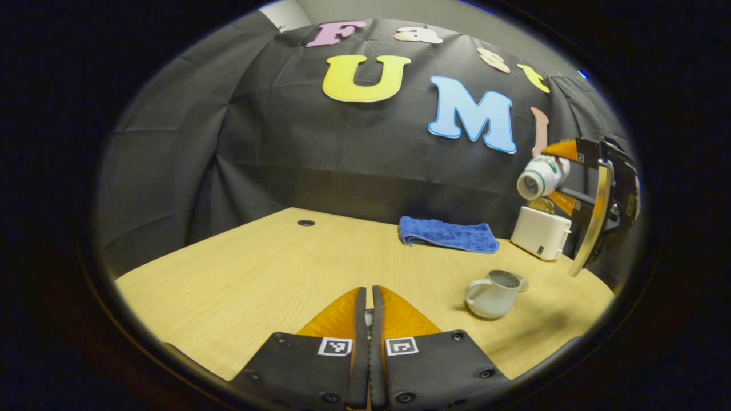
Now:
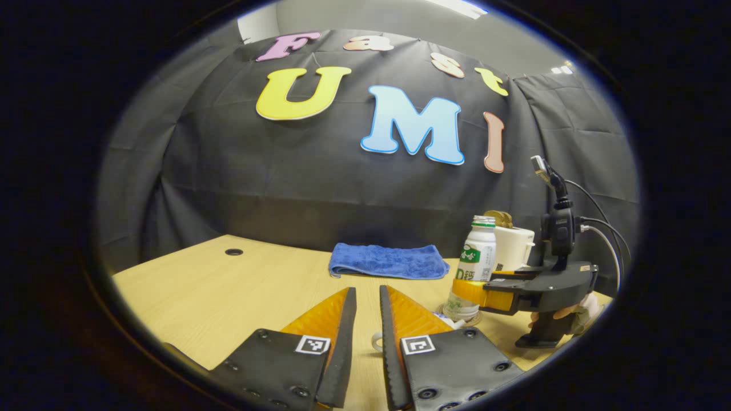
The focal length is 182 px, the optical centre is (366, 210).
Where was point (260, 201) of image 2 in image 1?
[331, 175]
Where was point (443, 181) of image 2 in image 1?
[498, 167]
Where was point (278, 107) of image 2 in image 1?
[347, 89]
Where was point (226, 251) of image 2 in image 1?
[298, 222]
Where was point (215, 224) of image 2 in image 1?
[280, 197]
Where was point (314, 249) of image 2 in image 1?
[380, 221]
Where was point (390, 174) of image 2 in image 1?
[454, 157]
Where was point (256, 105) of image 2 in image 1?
[322, 87]
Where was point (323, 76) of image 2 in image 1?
[385, 64]
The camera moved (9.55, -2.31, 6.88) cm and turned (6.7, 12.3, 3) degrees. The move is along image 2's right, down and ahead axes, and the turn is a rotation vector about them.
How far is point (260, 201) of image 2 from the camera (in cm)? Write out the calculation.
Match in image 1: (331, 175)
Lens distortion: too large to triangulate
Depth by eye ≈ 55.4 cm
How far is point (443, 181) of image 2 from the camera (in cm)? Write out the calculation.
Match in image 1: (498, 167)
Lens distortion: too large to triangulate
Depth by eye ≈ 61.4 cm
